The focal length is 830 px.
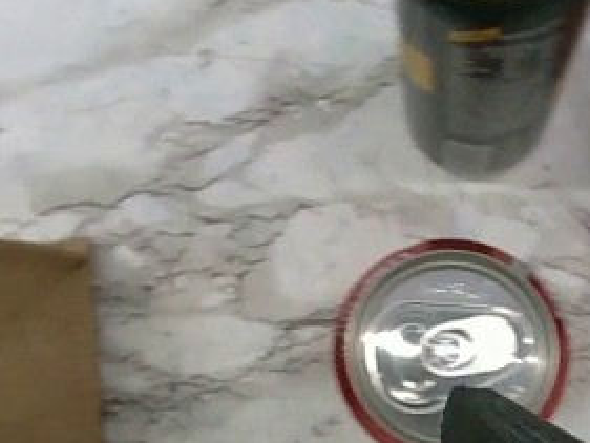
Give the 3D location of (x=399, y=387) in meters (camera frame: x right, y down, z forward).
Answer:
(0.028, 0.044, 0.220)

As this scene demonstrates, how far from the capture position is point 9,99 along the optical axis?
38.6 cm

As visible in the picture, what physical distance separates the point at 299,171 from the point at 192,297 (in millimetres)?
71

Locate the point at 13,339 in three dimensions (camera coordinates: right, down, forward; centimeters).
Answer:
(-10.6, 4.4, 30.3)

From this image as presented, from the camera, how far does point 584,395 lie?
1.053ft

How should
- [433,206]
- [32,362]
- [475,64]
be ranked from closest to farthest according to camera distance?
[475,64], [32,362], [433,206]

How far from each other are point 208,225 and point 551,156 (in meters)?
0.14

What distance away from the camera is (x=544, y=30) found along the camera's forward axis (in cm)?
22.0

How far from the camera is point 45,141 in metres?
0.38

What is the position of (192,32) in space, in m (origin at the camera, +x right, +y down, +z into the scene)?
(-0.047, -0.084, 0.377)

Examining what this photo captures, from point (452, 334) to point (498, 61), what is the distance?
7.6 centimetres

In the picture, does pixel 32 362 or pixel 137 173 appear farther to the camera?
pixel 137 173

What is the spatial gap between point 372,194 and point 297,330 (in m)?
0.07

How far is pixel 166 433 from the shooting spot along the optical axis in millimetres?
343

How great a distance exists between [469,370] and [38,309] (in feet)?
0.58

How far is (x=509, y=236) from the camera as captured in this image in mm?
338

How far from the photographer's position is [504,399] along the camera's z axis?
0.13 meters

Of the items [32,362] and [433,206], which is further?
[433,206]

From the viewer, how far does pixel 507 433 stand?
11.8 cm

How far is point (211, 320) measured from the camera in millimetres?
350

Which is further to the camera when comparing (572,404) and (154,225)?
(154,225)

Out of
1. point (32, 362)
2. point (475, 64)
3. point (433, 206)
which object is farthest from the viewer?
point (433, 206)

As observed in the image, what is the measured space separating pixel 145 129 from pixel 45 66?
0.06 metres
